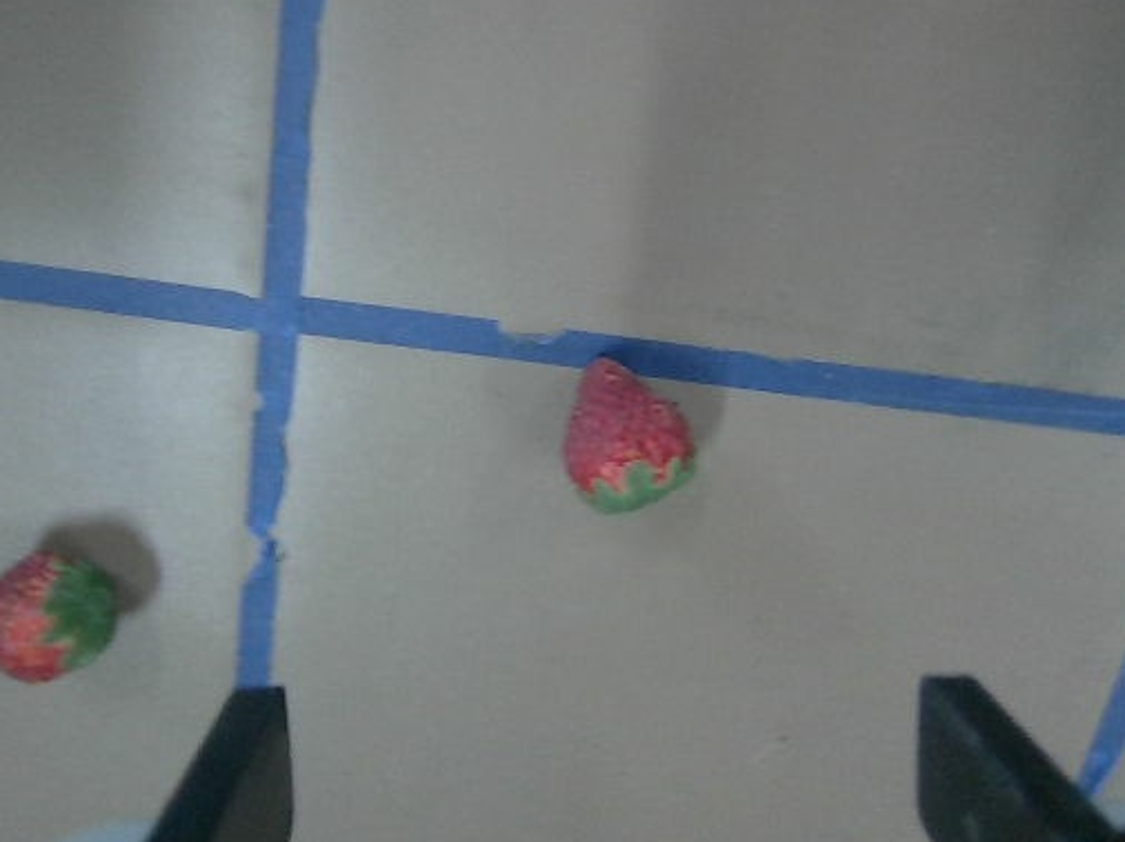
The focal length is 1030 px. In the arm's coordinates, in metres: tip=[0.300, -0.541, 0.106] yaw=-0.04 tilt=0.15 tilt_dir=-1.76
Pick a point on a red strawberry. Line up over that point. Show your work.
Red strawberry: pixel (628, 436)
Where the gripper would land: (582, 496)
Gap right in the image ≈ 0.010 m
Gap up in the image ≈ 0.014 m
Image right, in the arm's axes = (cos(yaw), sin(yaw)) = (cos(-0.04), sin(-0.04)) = (0.999, -0.040)
Image up, in the arm's axes = (-sin(yaw), cos(yaw)) = (0.040, 0.999)
Move = gap right × image right + gap up × image up = 0.010 × (0.999, -0.040) + 0.014 × (0.040, 0.999) = (0.011, 0.014) m
New position = tip + move = (0.300, -0.541) + (0.011, 0.014) = (0.311, -0.527) m
Length of the move = √(0.011² + 0.014²) = 0.018 m
Lined up before the move (within 0.02 m)? 0.018 < 0.02, so yes
